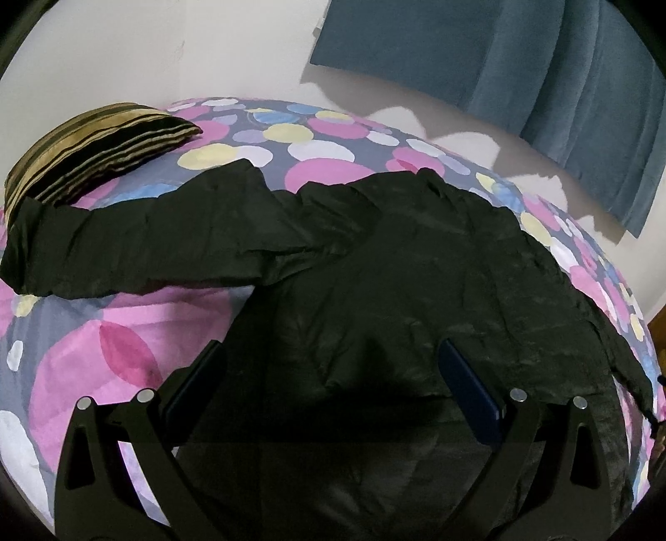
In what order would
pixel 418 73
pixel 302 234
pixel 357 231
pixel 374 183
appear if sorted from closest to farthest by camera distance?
pixel 302 234
pixel 357 231
pixel 374 183
pixel 418 73

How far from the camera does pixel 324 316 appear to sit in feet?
0.594

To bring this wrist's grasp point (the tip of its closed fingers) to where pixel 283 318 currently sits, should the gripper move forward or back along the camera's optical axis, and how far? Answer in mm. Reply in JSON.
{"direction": "forward", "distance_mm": 45}

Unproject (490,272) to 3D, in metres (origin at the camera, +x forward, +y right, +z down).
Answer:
(0.281, 0.197, 0.002)

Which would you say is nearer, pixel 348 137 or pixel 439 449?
pixel 439 449

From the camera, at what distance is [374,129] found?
1.887 ft

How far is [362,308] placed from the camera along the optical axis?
7.55 inches

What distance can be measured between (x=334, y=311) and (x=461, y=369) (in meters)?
0.111

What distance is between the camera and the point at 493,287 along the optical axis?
0.861ft

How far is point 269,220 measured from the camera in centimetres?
21.1

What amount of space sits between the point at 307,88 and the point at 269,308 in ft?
2.536

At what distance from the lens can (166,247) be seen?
0.615 feet

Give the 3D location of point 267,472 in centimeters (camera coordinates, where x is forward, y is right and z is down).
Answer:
(9.7, -3.3, 10.3)

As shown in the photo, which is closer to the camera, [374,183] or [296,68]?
[374,183]

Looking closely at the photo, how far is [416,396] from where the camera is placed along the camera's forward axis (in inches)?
5.59

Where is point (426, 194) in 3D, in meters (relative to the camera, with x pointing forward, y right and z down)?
(0.340, 0.133, -0.110)

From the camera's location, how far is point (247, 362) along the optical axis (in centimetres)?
14.8

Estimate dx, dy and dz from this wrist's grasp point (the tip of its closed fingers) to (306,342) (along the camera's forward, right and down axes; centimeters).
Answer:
(3.3, -1.7, 1.2)

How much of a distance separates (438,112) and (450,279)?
0.662m

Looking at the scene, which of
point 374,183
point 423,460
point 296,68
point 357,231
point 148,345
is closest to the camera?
point 423,460

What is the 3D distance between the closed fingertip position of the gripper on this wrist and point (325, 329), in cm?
4.4

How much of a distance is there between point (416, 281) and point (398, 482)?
0.170m

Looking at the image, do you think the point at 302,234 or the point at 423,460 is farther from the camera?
the point at 302,234

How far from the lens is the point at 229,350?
0.154 meters

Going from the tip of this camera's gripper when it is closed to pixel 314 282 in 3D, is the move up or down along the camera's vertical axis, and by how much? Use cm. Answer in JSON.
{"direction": "up", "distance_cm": 2.5}

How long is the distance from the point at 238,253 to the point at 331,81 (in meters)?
0.726

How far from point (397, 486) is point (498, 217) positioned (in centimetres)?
42.8
